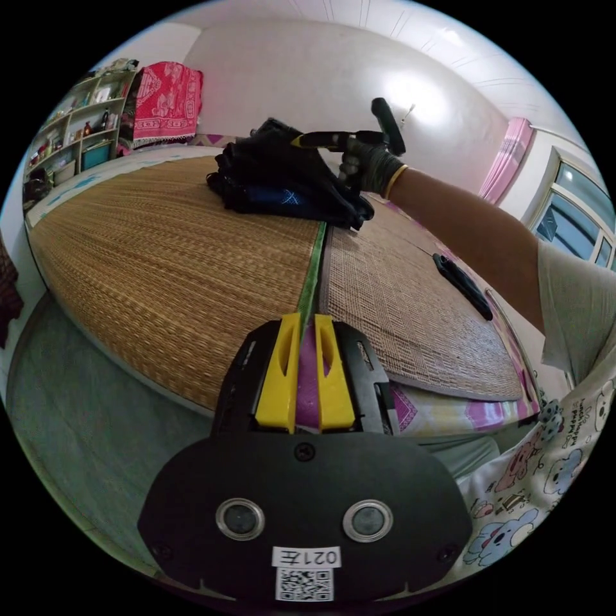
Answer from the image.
Estimate depth: the jeans at [282, 176]. Give it in mm.
Answer: roughly 311 mm
Estimate depth: the spot at [273, 278]. Give it in mm.
Answer: roughly 235 mm
Estimate depth: the spot at [247, 205]. Give it in mm.
Answer: roughly 313 mm
